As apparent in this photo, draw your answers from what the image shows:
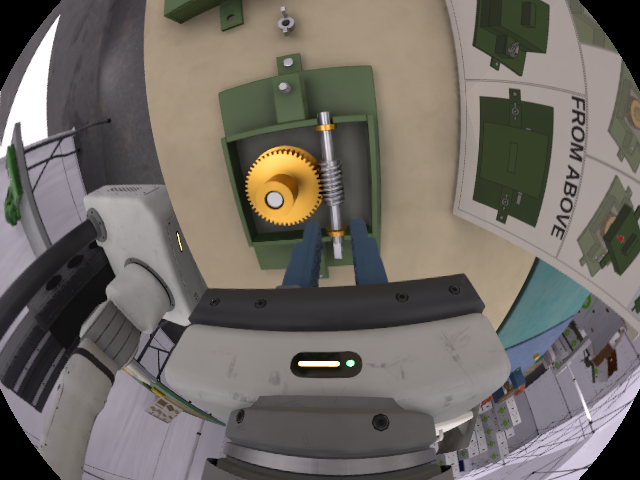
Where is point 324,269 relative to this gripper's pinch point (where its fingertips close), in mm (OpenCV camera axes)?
(-7, 40, 77)

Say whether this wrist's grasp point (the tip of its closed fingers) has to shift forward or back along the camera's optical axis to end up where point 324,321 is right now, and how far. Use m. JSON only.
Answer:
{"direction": "back", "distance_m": 0.100}

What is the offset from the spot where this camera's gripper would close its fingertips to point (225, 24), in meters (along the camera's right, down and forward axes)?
(-0.114, -0.226, -0.036)

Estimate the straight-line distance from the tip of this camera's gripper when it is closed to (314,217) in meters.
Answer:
0.073

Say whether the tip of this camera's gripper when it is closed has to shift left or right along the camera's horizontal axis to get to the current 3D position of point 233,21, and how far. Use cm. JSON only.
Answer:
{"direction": "left", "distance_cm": 10.5}

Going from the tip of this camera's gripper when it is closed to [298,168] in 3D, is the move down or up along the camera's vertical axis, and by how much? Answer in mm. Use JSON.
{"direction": "up", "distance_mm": 58}

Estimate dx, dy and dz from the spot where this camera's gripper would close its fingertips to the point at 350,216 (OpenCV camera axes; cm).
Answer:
(2.1, -1.9, 6.5)

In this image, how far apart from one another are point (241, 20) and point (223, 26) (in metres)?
0.022

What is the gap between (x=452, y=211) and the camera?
22.8cm

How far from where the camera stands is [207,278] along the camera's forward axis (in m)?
0.312

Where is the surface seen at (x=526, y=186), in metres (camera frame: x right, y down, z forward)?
(0.194, -0.050, 0.128)

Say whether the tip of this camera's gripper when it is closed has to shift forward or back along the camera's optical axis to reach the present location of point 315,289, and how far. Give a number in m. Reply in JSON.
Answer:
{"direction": "back", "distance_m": 0.086}

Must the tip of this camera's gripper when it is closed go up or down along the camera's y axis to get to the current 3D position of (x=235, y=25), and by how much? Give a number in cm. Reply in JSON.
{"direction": "up", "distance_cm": 22.2}

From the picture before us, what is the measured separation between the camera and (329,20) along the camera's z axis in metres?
0.132

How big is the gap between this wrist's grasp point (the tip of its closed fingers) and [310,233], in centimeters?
2.7

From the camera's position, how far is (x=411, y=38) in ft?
0.437

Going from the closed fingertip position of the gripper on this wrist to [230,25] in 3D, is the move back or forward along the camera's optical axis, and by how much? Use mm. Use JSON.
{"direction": "back", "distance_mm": 35}

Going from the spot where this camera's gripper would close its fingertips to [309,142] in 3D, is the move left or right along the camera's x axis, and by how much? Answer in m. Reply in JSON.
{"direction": "left", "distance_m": 0.022}
